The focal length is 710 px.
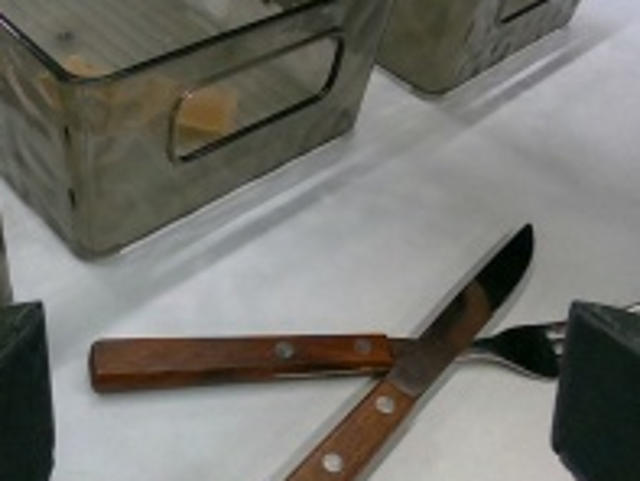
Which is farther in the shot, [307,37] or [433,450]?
[307,37]

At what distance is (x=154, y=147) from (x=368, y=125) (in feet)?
0.45

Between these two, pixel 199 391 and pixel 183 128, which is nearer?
pixel 199 391

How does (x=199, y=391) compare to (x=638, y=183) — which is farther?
(x=638, y=183)

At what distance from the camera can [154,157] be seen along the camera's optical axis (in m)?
0.23

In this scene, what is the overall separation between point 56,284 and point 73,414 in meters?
0.05

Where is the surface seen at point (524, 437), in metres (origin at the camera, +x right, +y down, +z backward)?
(0.067, 0.065, -0.235)

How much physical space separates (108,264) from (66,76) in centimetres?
7.6

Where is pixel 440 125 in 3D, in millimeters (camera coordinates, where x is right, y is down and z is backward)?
(56, -55, -353)

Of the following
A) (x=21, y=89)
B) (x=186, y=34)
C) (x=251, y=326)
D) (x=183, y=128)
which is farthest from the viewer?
(x=186, y=34)

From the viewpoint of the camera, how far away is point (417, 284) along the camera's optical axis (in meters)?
0.27

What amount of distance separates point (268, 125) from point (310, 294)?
0.223 ft

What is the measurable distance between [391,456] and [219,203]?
12.2 cm

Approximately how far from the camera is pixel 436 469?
0.22 m

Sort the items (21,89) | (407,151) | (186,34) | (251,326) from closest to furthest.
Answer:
(21,89) → (251,326) → (407,151) → (186,34)

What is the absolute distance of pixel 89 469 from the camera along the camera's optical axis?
194 millimetres

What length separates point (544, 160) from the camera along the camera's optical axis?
34.8 centimetres

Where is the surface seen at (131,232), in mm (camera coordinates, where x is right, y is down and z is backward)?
(-69, -3, -251)

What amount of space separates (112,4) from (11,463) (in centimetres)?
33.5

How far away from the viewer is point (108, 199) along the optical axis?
230mm

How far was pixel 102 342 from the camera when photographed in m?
0.21

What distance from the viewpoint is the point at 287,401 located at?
22.5 centimetres

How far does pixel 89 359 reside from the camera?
0.696 ft
